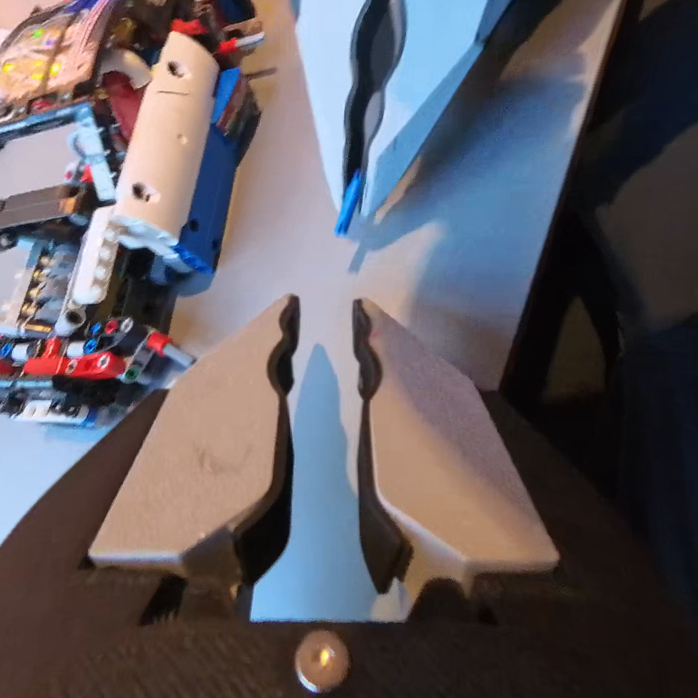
Question: How far does the pin at (347, 202) lie from the point of view of this shot? No need to be exact.
Answer: 0.17 m

Question: Which one is closer up, the half-built Lego car at (150, 167) or the spot at pixel (21, 7)?
Answer: the half-built Lego car at (150, 167)

Question: What's the z-distance of the spot at pixel (559, 315) from the camera? No need to be exact.
Answer: 0.38 m

Question: Range to the spot at pixel (72, 410)? No need to be exact.
Answer: 0.17 m

Question: How far from the camera would you say the spot at pixel (400, 269) is? No need to be exact.
Answer: 0.18 m

Question: Estimate how far from the lens the spot at pixel (287, 30) is. No need to be exact.
Answer: 0.25 m

Question: Give me the depth of the spot at pixel (523, 378). No need to be exact.
Answer: 0.36 m

Question: I want to know how far the spot at pixel (480, 178) is from the camera. No need to be exact.
Answer: 0.18 m

